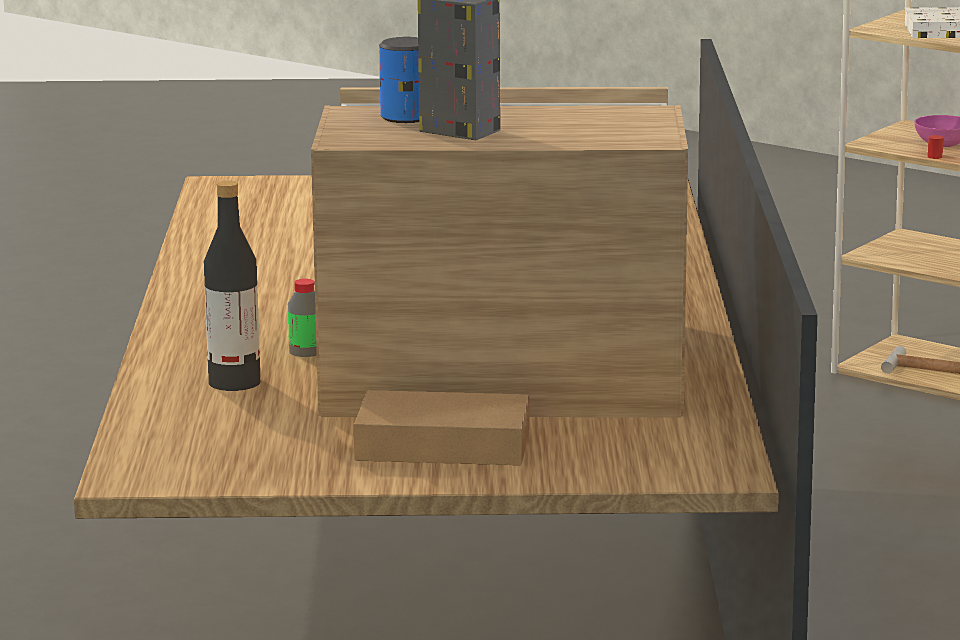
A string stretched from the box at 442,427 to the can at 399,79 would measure 0.52 metres.
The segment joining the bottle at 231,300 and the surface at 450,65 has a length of 0.48 metres.
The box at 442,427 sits 3.73 metres from the camera.
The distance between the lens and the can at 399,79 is 3.91 metres.
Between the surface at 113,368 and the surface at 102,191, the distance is 1.41 metres.
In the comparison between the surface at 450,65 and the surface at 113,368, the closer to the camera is the surface at 450,65.
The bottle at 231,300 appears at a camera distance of 3.98 metres.
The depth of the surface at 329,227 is 3.84 metres.
